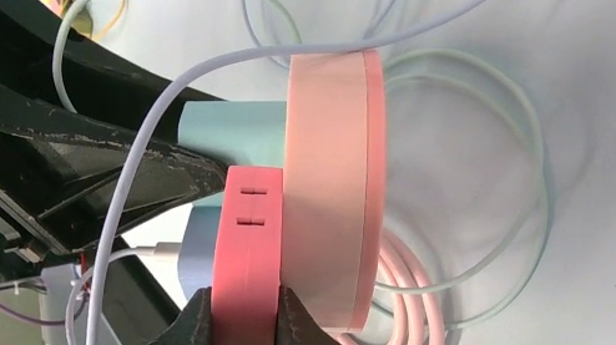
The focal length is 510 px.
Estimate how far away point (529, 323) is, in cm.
23.8
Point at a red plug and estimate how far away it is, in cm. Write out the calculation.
Location: (251, 284)
Opposite edges: (212, 281), (279, 286)
Span in the image = √((279 - 212)² + (286 - 281)²) = 67 px
True span ≈ 1.8 cm
Depth = focal length · true span / span in the image = 510 · 1.8 / 67 = 13.7 cm
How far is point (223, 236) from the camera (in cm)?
14.4
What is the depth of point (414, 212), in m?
0.281
